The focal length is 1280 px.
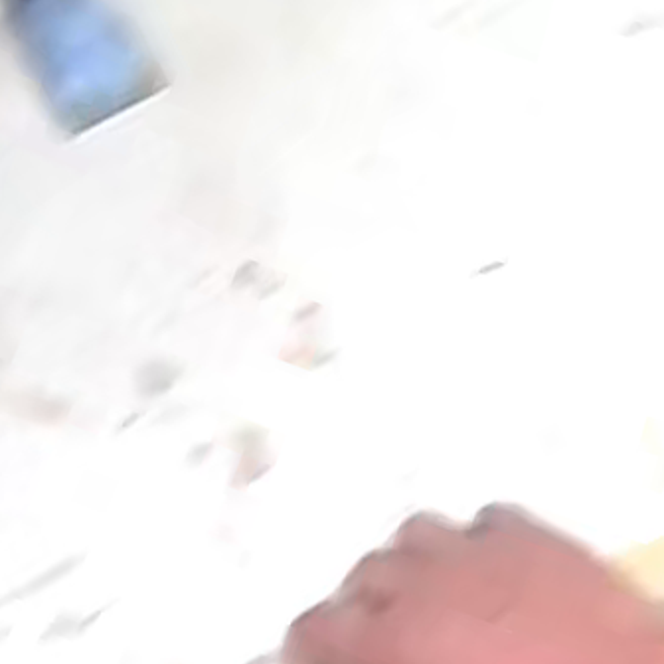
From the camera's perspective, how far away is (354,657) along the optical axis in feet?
1.423

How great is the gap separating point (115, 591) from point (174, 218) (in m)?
0.160

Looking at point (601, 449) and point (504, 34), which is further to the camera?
point (504, 34)

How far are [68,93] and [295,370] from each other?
17.4 cm

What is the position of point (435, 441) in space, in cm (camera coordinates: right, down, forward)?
(4.3, 4.4, 52.7)

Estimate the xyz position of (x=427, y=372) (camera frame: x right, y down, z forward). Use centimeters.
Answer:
(4.0, 1.7, 53.6)

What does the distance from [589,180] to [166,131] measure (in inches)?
7.69

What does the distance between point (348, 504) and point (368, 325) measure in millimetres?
75

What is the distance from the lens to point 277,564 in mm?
519

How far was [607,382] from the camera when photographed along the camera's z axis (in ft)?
1.740

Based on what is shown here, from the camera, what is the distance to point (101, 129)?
0.592 m

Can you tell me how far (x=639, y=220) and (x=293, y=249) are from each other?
153 millimetres

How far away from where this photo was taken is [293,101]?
593 millimetres

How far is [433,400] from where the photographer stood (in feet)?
1.744

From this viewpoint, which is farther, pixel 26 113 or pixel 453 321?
pixel 26 113

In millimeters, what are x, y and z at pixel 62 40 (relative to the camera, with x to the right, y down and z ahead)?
(-127, -137, 602)

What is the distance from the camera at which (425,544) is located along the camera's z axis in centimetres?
46.4

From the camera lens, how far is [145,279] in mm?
561

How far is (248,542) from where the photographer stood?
52.2cm

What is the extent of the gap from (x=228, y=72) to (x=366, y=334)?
15.2 cm
